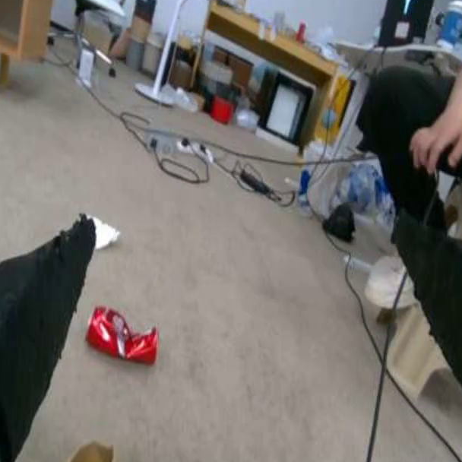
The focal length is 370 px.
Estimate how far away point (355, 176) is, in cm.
243.9
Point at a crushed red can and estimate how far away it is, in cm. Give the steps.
Location: (109, 335)
Endpoints: (90, 323), (157, 351)
Apparent size = √((157 − 90)² + (351 − 323)²) = 73 px
True size ≈ 12.4 cm
Depth = focal length × true size / apparent size = 370 × 12.4 / 73 = 62.8 cm
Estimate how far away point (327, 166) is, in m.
2.02
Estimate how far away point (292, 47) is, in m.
3.53
